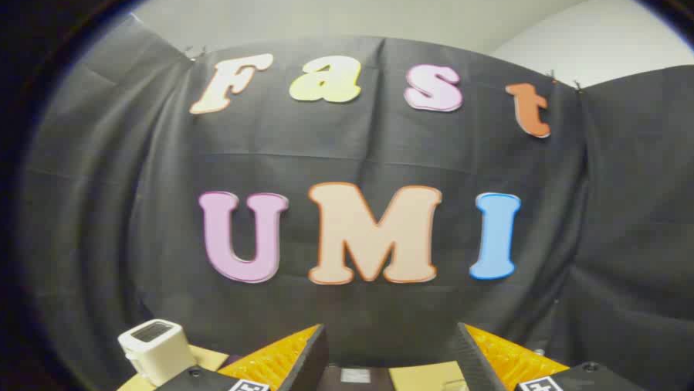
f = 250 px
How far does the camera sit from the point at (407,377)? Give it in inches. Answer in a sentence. The point at (407,377) has a depth from the camera of 21.3 inches.
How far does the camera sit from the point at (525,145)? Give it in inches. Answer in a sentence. The point at (525,145) has a depth from the camera of 28.6 inches.
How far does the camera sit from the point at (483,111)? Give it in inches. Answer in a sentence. The point at (483,111) has a depth from the camera of 29.4 inches.
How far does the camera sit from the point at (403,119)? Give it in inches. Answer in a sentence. The point at (403,119) has a depth from the camera of 29.1 inches.
